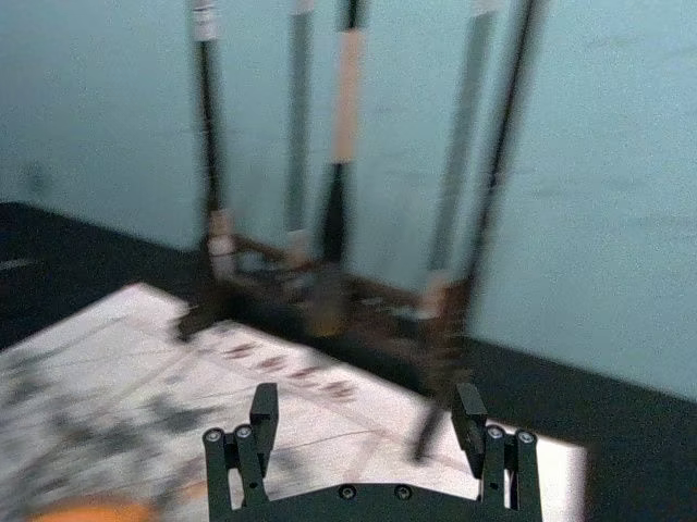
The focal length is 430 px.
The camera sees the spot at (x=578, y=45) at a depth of 13.0 inches.
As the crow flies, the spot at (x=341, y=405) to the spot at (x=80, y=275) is 14.9 inches.
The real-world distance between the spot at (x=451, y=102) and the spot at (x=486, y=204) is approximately 6.4 inches.
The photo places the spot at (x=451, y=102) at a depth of 15.2 inches.
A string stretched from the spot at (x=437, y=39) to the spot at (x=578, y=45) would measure 4.4 inches.
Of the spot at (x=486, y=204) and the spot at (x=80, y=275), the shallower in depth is the spot at (x=486, y=204).
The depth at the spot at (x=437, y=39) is 14.7 inches.
